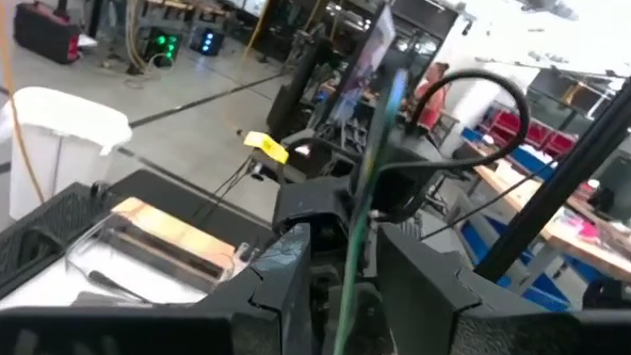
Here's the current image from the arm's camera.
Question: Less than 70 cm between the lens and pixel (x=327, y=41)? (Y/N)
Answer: N

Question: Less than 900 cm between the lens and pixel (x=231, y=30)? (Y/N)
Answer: Y

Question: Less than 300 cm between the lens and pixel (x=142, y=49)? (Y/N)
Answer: N

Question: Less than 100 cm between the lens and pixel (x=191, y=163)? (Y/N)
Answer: N

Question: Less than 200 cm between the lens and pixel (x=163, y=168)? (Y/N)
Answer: N

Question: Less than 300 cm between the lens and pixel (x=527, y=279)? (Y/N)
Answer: Y

